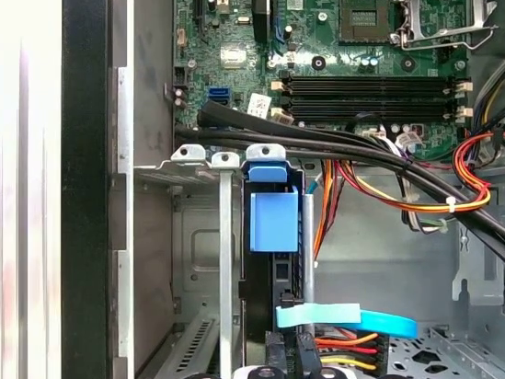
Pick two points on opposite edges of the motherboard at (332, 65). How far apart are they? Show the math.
Actual span ≈ 24.5 cm
Edges: (174, 62), (467, 69)
Span in the image = √((467 − 174)² + (69 − 62)²) = 293 px
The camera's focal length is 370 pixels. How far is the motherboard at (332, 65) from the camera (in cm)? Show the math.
Depth = focal length × actual span / span in the image = 370 × 24.5 / 293 = 30.9 cm
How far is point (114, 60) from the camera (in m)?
0.15
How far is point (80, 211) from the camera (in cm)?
14.4
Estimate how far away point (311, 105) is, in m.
0.29
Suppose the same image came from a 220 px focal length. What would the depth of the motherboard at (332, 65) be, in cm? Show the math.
Depth = focal length × actual span / span in the image = 220 × 24.5 / 293 = 18.4 cm
